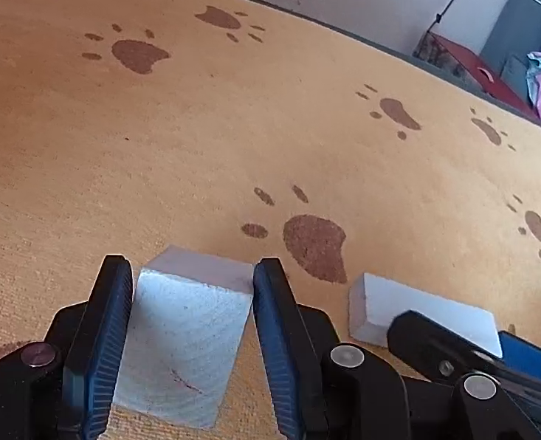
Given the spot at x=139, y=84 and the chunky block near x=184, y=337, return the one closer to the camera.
the chunky block near x=184, y=337
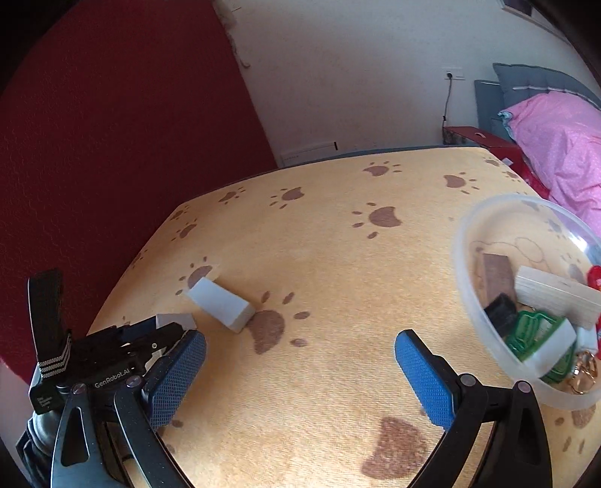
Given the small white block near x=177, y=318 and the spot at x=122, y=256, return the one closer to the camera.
the small white block near x=177, y=318
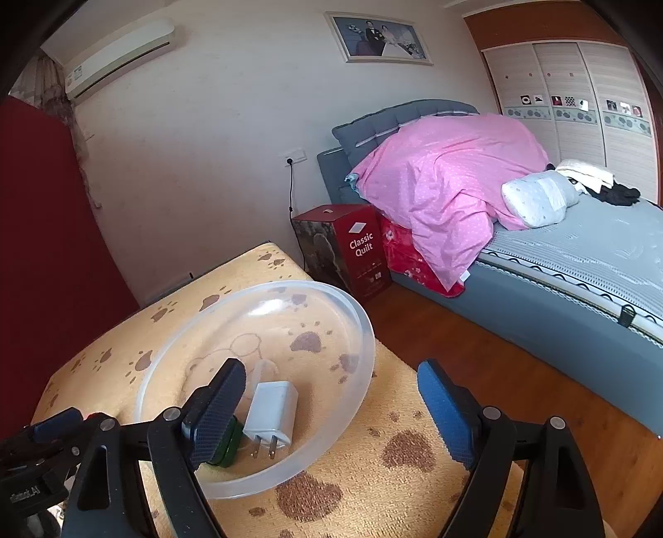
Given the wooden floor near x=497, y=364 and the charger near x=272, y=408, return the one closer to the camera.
the charger
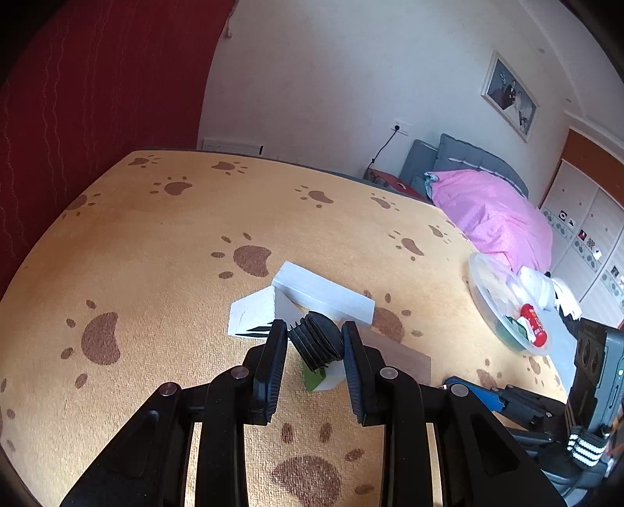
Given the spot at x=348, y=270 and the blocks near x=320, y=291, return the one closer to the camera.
the blocks near x=320, y=291
